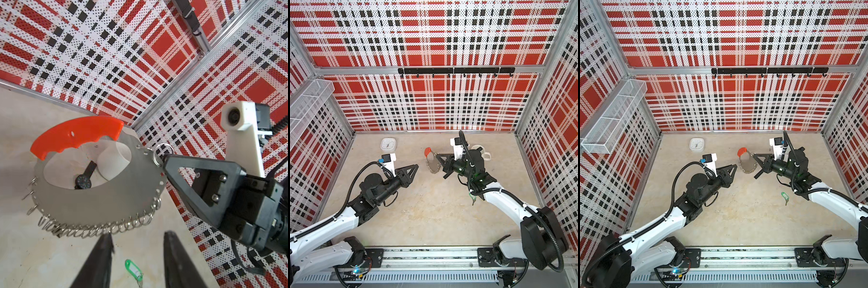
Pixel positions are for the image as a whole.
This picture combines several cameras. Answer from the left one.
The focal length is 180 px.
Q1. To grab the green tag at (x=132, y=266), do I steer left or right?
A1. Left.

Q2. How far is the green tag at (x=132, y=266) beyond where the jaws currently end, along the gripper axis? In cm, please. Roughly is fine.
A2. 18 centimetres.

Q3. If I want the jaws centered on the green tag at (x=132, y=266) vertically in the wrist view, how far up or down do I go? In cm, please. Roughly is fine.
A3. Down 33 centimetres.

